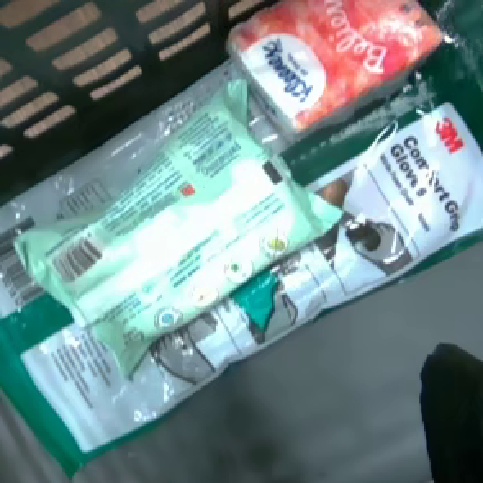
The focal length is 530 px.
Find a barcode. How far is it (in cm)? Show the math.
Pixel: (81, 254)
Endpoints: (58, 273), (96, 244)
Size in the image = sqrt((96 - 58)^2 + (273 - 244)^2) = 48 px
Actual size: about 2.2 cm
Distance from the camera = focal length * actual size / size in the image = 530 * 2.2 / 48 = 24.3 cm
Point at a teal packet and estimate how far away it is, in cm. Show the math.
Pixel: (139, 262)
Endpoints: (69, 309), (276, 157)
Size in the image = sqrt((276 - 69)^2 + (309 - 157)^2) = 257 px
Actual size: about 11.8 cm
Distance from the camera = focal length * actual size / size in the image = 530 * 11.8 / 257 = 24.3 cm
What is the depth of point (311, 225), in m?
0.234
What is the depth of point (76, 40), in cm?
18.7
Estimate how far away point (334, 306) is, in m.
0.254
